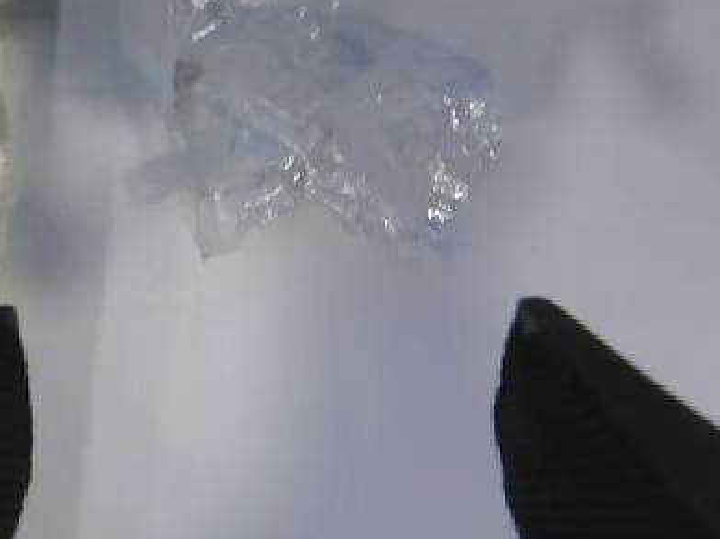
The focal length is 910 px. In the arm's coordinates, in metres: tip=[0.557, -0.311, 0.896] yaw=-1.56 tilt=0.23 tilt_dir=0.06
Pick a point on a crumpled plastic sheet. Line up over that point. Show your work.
Crumpled plastic sheet: pixel (321, 117)
Spot straight below the gripper: (256, 177)
Error right in the picture: about 0.016 m
Error up in the picture: about 0.012 m
Picture right, in the arm's axes = (cos(yaw), sin(yaw)) = (cos(-1.56), sin(-1.56)) = (0.011, -1.000)
Picture up, in the arm's axes = (-sin(yaw), cos(yaw)) = (1.000, 0.011)
Move = error right * picture right + error up * picture up = 0.016 * (0.011, -1.000) + 0.012 * (1.000, 0.011) = (0.012, -0.016) m
Goal = tip + move = (0.557, -0.311) + (0.012, -0.016) = (0.569, -0.327) m
Distance to move = sqrt(0.012^2 + (-0.016)^2) = 0.02000 m
Already lined up (within 0.02 m)? 0.02000 >= 0.02, so no
